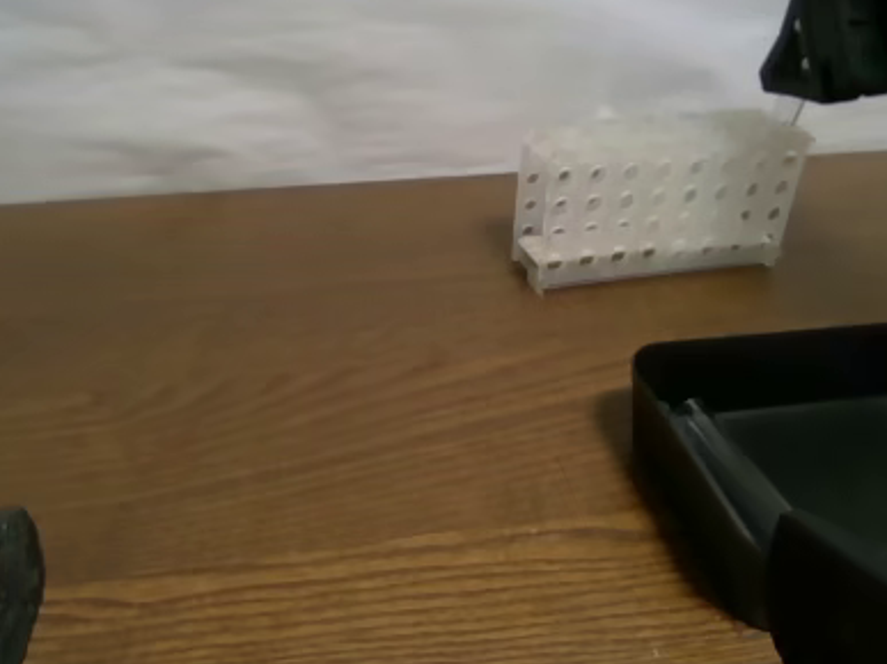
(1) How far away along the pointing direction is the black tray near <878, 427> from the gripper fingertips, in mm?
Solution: 240 mm.
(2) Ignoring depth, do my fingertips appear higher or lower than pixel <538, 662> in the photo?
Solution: Higher.
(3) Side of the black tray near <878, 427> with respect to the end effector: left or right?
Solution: Right.
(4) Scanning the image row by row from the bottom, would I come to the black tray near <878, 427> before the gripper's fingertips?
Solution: No.
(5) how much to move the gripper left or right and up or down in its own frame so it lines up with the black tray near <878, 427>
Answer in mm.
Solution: Right by 225 mm, then down by 153 mm.
